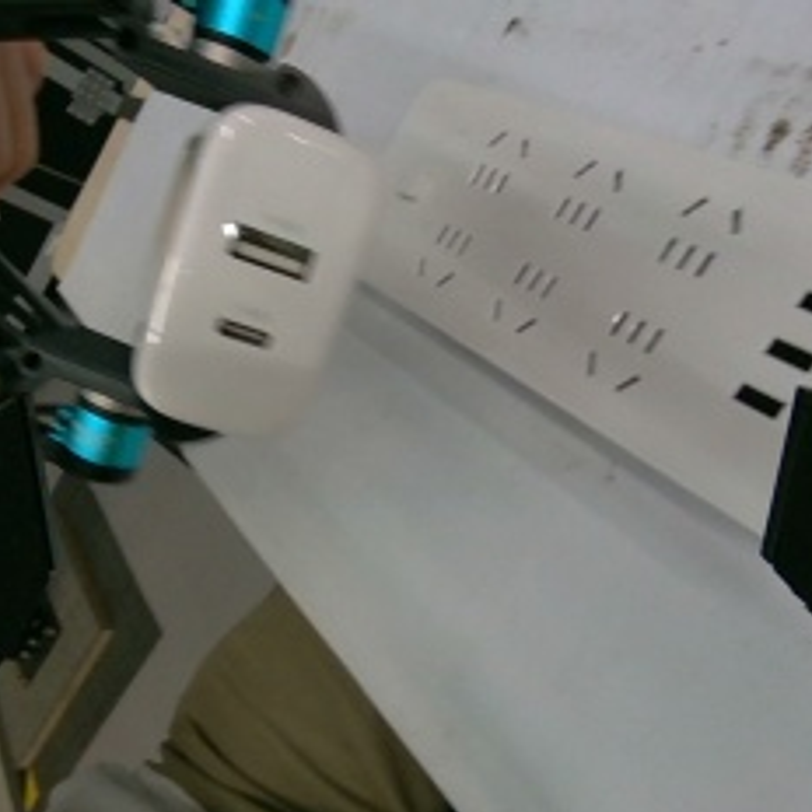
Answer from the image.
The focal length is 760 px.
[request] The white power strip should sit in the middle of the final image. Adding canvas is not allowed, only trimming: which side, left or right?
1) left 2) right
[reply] 1)
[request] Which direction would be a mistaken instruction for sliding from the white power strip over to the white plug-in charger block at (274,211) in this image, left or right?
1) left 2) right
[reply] 2)
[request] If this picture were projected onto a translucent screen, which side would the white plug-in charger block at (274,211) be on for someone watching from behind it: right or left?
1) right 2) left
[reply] 1)
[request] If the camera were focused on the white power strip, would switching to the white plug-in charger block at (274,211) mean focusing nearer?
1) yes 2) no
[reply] 1)
